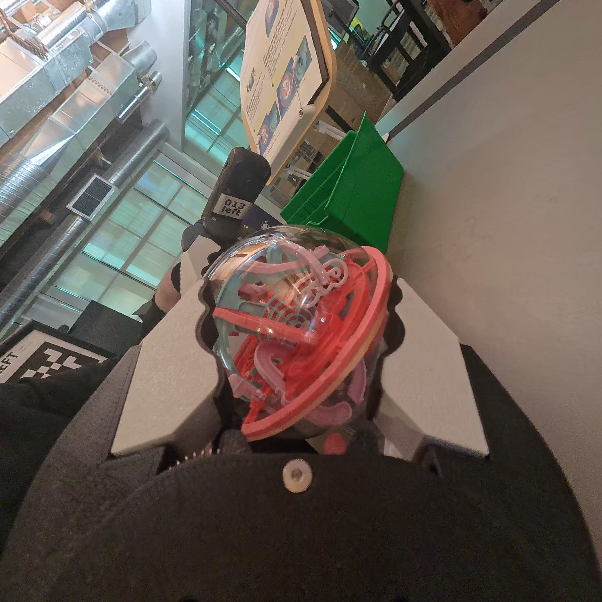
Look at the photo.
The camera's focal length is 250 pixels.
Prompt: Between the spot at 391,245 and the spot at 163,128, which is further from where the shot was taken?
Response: the spot at 163,128

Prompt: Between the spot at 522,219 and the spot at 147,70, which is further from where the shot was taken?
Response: the spot at 147,70

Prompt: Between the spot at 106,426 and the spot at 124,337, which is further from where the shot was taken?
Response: the spot at 124,337

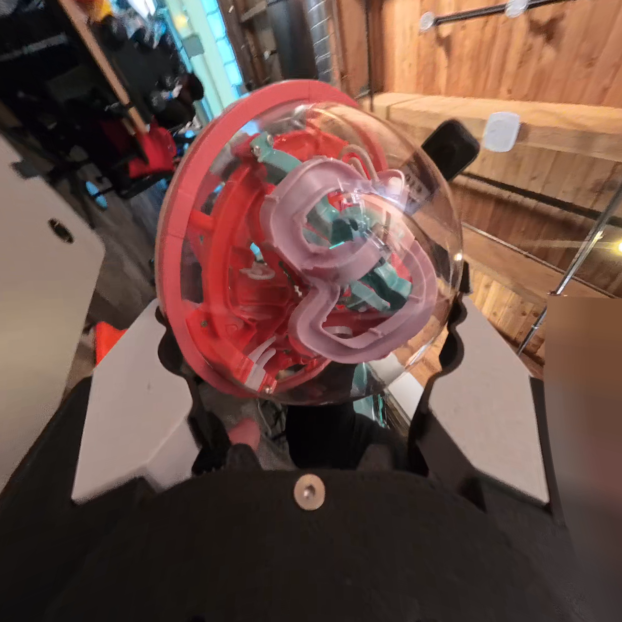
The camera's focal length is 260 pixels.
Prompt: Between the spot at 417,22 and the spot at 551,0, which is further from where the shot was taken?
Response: the spot at 417,22

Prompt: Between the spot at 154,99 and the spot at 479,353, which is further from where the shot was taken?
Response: the spot at 154,99

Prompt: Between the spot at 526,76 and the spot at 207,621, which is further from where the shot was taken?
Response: the spot at 526,76

